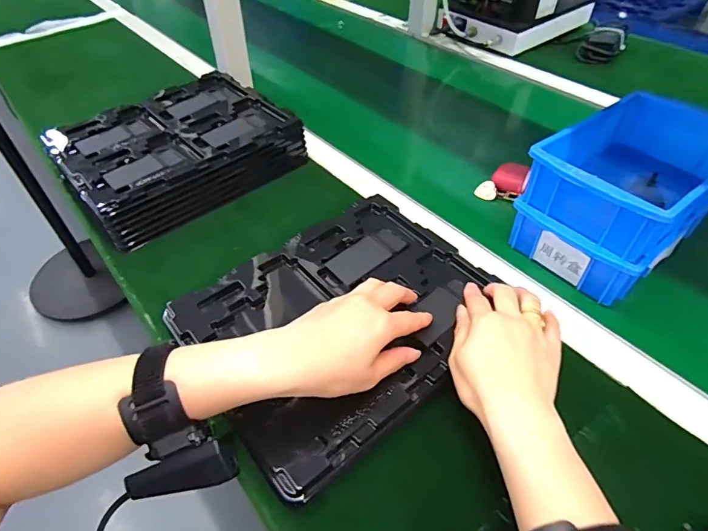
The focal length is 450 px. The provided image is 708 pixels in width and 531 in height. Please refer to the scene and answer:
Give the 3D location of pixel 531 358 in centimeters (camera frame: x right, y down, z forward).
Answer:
(13.2, 6.9, 34.0)

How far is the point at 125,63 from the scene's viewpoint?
1003mm

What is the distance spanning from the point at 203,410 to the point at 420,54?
897 mm

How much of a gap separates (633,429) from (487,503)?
0.447 feet

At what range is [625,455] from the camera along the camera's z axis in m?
0.351

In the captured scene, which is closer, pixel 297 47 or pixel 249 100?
pixel 249 100

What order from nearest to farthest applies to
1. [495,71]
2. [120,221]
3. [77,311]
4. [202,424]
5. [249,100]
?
[202,424], [120,221], [249,100], [495,71], [77,311]

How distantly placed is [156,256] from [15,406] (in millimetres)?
259

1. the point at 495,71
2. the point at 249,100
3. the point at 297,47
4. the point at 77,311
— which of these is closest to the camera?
the point at 249,100

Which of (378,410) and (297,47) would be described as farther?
(297,47)

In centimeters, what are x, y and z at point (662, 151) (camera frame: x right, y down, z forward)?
(34.3, -12.7, 51.3)

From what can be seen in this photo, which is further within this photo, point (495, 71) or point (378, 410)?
point (495, 71)

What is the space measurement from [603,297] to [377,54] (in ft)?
2.649

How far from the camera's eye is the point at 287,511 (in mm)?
324

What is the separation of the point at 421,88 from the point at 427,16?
15.6 cm

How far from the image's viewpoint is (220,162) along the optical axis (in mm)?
533

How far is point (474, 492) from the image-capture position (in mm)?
333

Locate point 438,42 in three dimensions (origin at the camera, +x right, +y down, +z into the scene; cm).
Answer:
(16.9, -45.4, 92.0)

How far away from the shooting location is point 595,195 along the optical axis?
0.405 metres

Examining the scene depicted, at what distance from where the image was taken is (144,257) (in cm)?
50.1

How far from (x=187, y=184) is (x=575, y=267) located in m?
0.430

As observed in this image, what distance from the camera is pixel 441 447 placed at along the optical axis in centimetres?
35.7

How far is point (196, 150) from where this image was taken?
0.537m
